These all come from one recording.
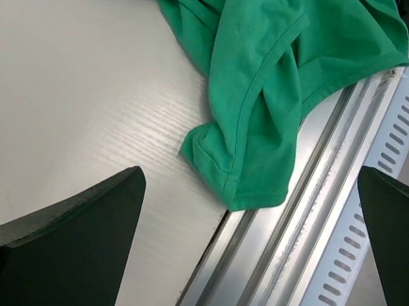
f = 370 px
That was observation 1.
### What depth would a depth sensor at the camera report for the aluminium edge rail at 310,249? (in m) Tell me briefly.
Approximately 0.312 m.

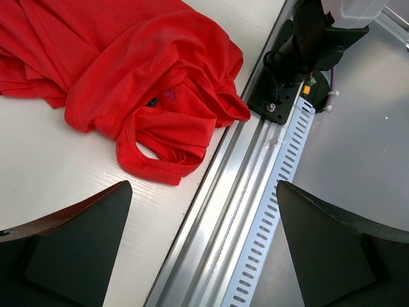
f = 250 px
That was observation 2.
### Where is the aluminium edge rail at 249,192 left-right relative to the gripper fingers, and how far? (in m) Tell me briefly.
Best guess: 0.065 m right.

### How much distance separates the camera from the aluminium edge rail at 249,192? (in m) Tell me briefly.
Approximately 0.364 m.

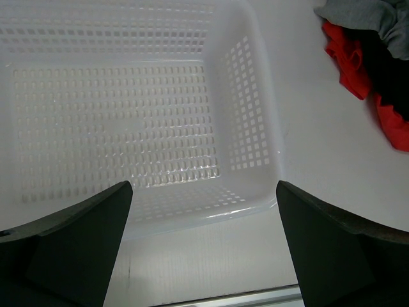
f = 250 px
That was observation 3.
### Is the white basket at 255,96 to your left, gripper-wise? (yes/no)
No.

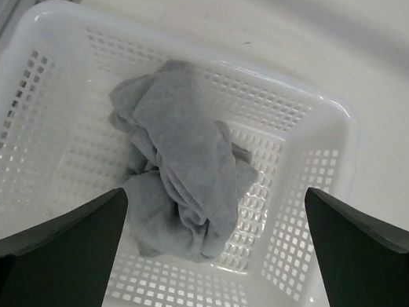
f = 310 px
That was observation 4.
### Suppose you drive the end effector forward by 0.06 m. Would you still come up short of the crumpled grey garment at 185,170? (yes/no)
Yes.

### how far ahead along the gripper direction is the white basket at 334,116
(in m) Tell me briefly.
Approx. 0.159 m.

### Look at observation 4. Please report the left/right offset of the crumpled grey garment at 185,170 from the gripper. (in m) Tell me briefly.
Maybe 0.033 m left.

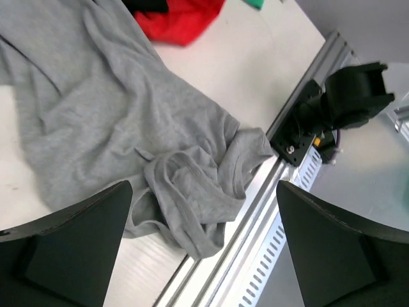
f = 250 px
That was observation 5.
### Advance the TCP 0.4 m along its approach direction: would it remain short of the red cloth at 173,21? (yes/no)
No.

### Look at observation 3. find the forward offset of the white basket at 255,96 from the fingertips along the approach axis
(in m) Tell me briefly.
Around 0.169 m forward.

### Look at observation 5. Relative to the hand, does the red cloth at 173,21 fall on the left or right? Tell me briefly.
Left, judging by the image.

